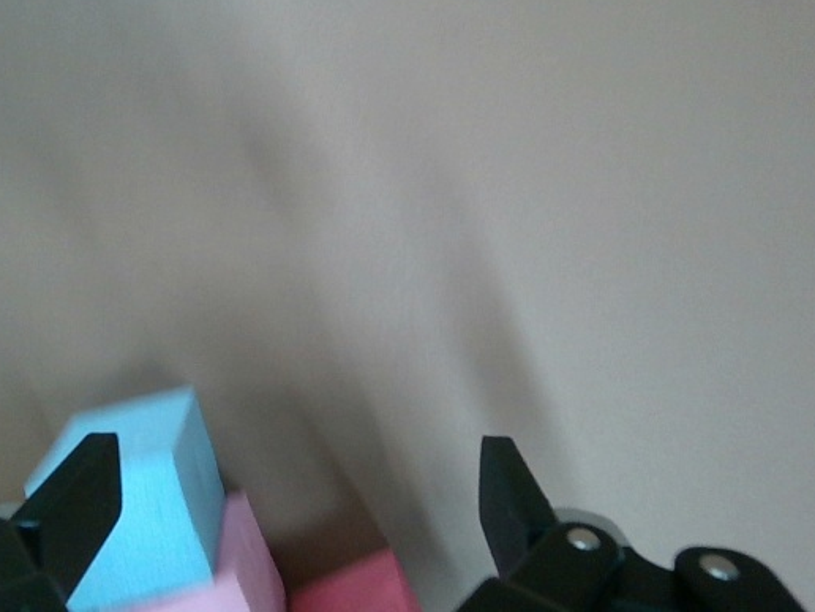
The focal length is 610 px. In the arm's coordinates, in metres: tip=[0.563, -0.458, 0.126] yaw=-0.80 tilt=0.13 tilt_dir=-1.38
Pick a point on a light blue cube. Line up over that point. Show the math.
Light blue cube: pixel (138, 494)
Going straight down, the gripper lands at: (287, 327)
Gap right in the image ~ -0.059 m
Gap up in the image ~ -0.043 m
Image right, in the arm's axes = (cos(yaw), sin(yaw)) = (cos(-0.80), sin(-0.80)) = (0.697, -0.717)
Image up, in the arm's axes = (-sin(yaw), cos(yaw)) = (0.717, 0.697)
Move = gap right * image right + gap up * image up = -0.059 * (0.697, -0.717) + (-0.043) * (0.717, 0.697) = (-0.072, 0.012) m
Goal = tip + move = (0.563, -0.458) + (-0.072, 0.012) = (0.491, -0.446) m
Length of the move = sqrt((-0.072)**2 + 0.012**2) = 0.073 m
Lined up to begin with (within 0.02 m)? 0.073 >= 0.02, so no
